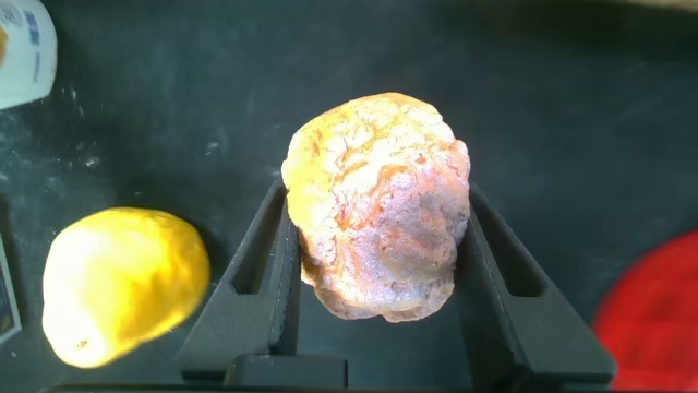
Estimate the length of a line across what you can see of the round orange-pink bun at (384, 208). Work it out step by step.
Real size ≈ 4.6 cm
Edge pixels: (295, 224), (468, 194)
Size in pixels = √((468 - 295)² + (224 - 194)²) = 176 px
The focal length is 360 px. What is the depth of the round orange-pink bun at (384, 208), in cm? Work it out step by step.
Depth = focal length · real size / size in pixels = 360 · 4.6 / 176 = 9.4 cm
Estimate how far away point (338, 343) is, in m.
0.220
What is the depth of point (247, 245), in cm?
9.0
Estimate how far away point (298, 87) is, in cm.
18.0
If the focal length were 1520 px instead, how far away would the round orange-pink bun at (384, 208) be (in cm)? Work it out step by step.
Depth = focal length · real size / size in pixels = 1520 · 4.6 / 176 = 39.7 cm
